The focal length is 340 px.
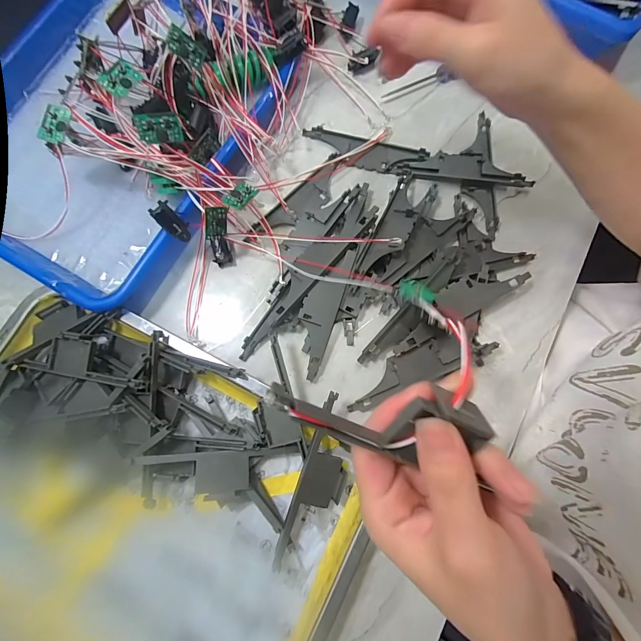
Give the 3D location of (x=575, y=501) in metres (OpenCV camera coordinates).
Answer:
(0.168, 0.119, 0.223)

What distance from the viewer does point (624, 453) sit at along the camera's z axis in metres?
0.186

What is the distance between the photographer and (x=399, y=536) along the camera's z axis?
0.471 ft

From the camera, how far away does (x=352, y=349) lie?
1.019 ft

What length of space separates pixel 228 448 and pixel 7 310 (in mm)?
254

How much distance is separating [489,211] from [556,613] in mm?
304

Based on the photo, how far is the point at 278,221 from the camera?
329 millimetres

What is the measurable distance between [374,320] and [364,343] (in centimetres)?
2.3

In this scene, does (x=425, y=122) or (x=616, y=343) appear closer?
(x=616, y=343)

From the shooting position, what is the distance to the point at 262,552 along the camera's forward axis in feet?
0.891

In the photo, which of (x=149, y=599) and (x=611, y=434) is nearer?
(x=611, y=434)

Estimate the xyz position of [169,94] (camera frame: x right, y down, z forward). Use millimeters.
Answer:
(-131, -195, 293)

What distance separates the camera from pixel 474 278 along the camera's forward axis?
31.1 centimetres

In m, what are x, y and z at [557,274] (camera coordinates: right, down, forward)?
(0.228, -0.045, 0.325)

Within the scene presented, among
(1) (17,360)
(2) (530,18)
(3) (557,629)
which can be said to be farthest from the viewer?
(1) (17,360)

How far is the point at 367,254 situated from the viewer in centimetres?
30.9

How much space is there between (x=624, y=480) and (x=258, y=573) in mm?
255

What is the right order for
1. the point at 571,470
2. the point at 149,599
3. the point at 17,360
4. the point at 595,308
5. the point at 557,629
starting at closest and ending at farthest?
1. the point at 557,629
2. the point at 571,470
3. the point at 149,599
4. the point at 17,360
5. the point at 595,308

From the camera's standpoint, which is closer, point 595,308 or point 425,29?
point 425,29

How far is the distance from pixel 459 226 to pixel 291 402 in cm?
26.8

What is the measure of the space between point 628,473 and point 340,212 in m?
0.273

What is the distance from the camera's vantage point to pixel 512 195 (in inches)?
13.19

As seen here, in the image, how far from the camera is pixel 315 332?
30.4cm
